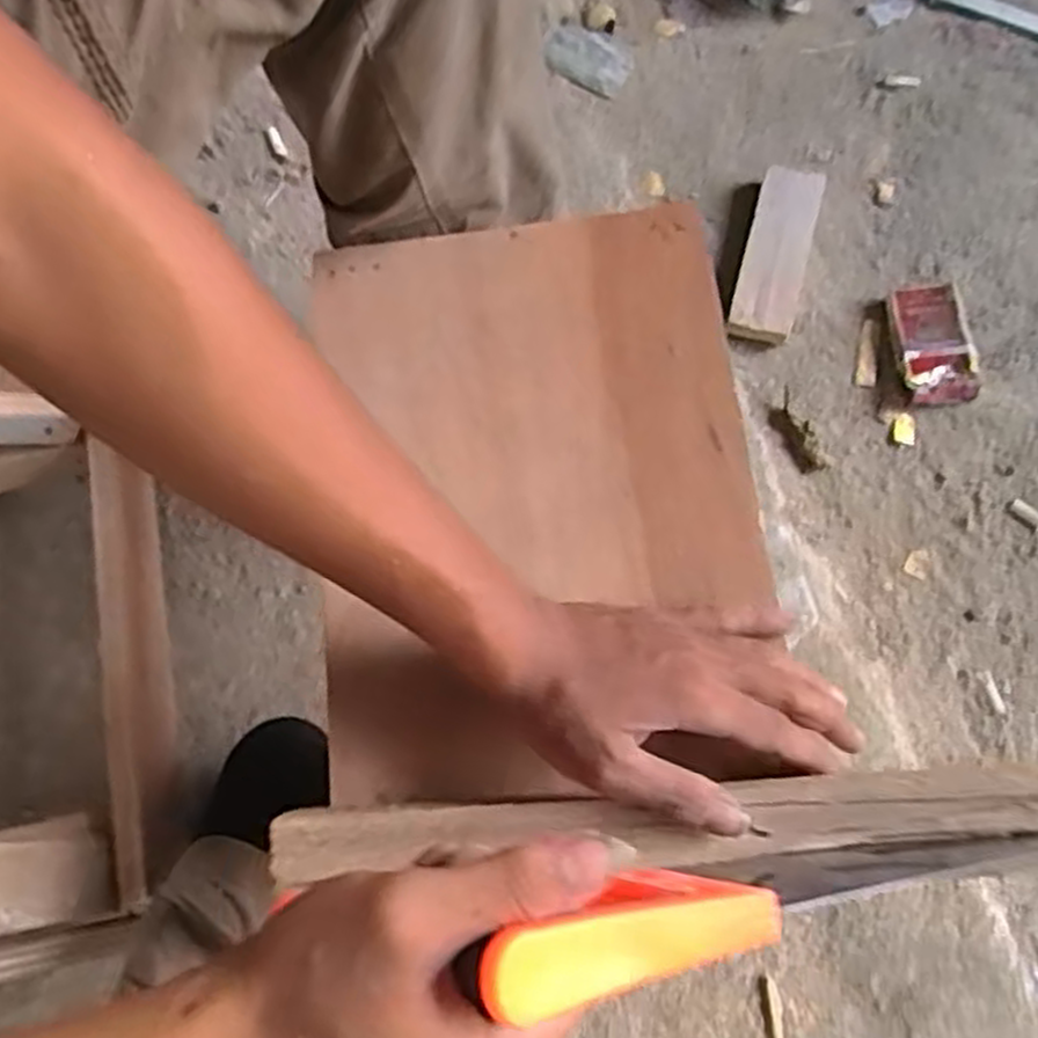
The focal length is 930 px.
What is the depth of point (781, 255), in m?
0.74
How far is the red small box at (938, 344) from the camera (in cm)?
73.5
